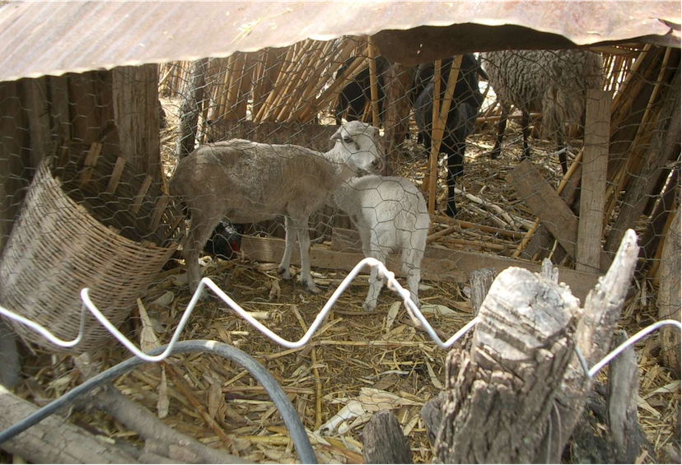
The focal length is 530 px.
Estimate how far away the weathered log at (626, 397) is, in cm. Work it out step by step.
Edges: (619, 330), (626, 464)
Physical size ≈ 39.9 cm
Size in pixels = √((626 − 619)² + (464 − 330)²) = 134 px
Depth = focal length × physical size / size in pixels = 530 × 39.9 / 134 = 157.8 cm
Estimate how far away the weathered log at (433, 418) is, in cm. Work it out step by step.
Edges: (439, 393), (433, 444)
Physical size ≈ 16.8 cm
Size in pixels = √((439 − 433)² + (444 − 393)²) = 51 px
Depth = focal length × physical size / size in pixels = 530 × 16.8 / 51 = 174.6 cm
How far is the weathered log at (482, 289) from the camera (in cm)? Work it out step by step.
Edges: (493, 269), (472, 314)
Physical size ≈ 17.1 cm
Size in pixels = √((493 − 472)² + (314 − 269)²) = 50 px
Depth = focal length × physical size / size in pixels = 530 × 17.1 / 50 = 181.3 cm
